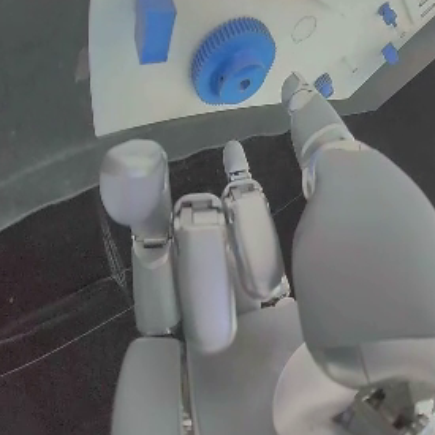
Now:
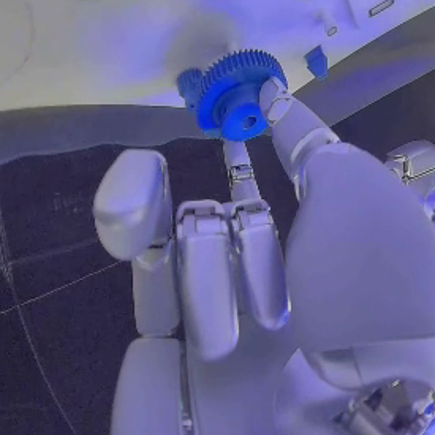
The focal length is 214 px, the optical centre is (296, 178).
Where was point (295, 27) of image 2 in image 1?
[379, 36]
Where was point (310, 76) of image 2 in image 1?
[383, 61]
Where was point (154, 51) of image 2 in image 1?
[310, 65]
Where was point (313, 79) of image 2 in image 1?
[385, 63]
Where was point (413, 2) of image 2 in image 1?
out of view
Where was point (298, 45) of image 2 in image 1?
[379, 45]
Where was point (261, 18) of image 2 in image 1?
[364, 36]
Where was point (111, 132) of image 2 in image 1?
[260, 124]
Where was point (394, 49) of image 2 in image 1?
out of view
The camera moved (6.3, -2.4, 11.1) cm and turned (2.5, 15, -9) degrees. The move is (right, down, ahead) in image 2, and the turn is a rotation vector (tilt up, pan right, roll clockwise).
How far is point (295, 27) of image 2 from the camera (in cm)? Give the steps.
In image 1: (379, 36)
Lens distortion: too large to triangulate
Depth ~ 15.8 cm
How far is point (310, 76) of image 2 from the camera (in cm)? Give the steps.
In image 1: (383, 61)
Lens distortion: too large to triangulate
Depth ~ 26.3 cm
